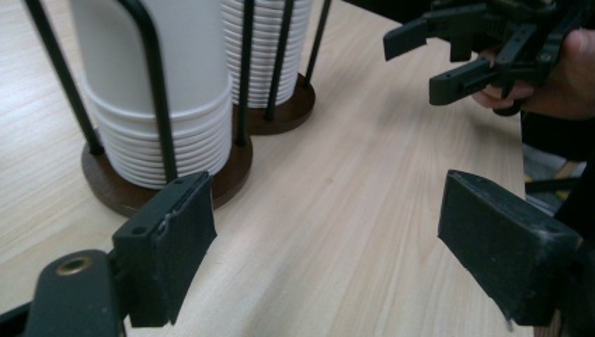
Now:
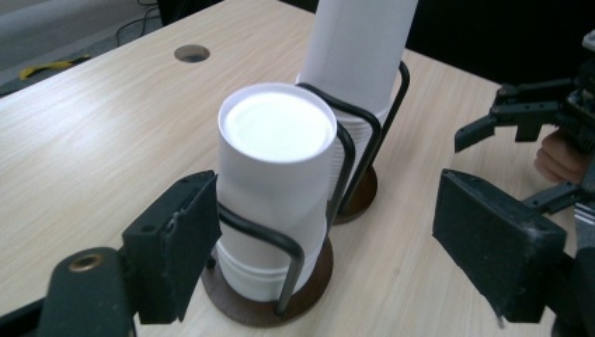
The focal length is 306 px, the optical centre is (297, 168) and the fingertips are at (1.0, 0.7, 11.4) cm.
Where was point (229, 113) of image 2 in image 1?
out of view
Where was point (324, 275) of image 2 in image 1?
[237, 176]
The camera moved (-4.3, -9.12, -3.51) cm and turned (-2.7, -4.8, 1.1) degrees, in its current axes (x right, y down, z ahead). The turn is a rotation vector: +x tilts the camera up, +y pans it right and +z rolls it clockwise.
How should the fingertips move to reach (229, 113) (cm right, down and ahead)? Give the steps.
In image 1: out of view, so can't triangulate
Depth ≈ 14.2 cm
Right of the camera = (x - centre x) × depth / focal length = (229 - 297) × 14.2 / 306 = -3.2 cm
Down from the camera = (y - centre y) × depth / focal length = (113 - 168) × 14.2 / 306 = -2.6 cm
Offset = (right, down, depth) - fingertips = (-3.2, -2.6, 14.2) - (1.0, 0.7, 11.4) = (-4.2, -3.3, 2.8) cm
If I closed now, would that point be between the fingertips? no
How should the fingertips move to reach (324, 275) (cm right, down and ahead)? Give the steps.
In image 1: (237, 176)
Lens distortion: small
Without the rotation = (237, 176) rotated by (2.7, 4.8, -1.1) degrees = (263, 162)
Disparity in y = 162 - 275 = -113 px
Pixels from centre = 162 - 168 = -6 px
Depth = (focal length × move down - pixels from centre × move ahead) / disparity = (306 × (-9.12) - (-6) × (-3.51)) / (-113) = (-2790.72 - 21.06) / (-113) = -2811.78 / (-113) = 24.9 cm
Right of the camera = (x - centre x) × depth / focal length = (324 - 297) × 24.9 / 306 = 2.2 cm
Down from the camera = (y - centre y) × depth / focal length = (275 - 168) × 24.9 / 306 = 8.7 cm
Offset = (right, down, depth) - fingertips = (2.2, 8.7, 24.9) - (1.0, 0.7, 11.4) = (1.2, 8.0, 13.5) cm
If I closed now, would that point be between the fingertips? no
